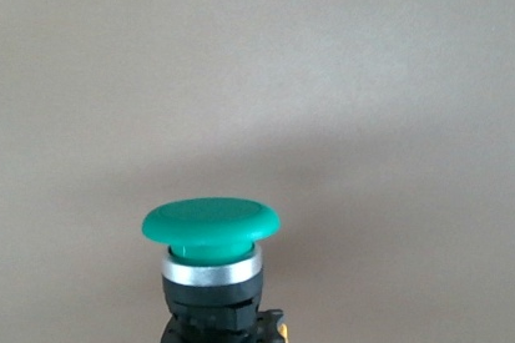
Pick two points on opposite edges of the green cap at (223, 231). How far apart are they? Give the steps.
True size ≈ 3.8 cm
Edges: (142, 231), (276, 231)
Apparent size = 276 - 142 = 134 px
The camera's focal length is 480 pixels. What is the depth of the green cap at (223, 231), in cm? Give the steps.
Distance from the camera = focal length × true size / apparent size = 480 × 3.8 / 134 = 13.6 cm
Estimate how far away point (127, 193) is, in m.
0.381
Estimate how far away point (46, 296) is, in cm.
40.4
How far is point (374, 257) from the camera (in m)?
0.376
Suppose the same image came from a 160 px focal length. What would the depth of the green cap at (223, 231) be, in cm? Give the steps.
Distance from the camera = focal length × true size / apparent size = 160 × 3.8 / 134 = 4.5 cm
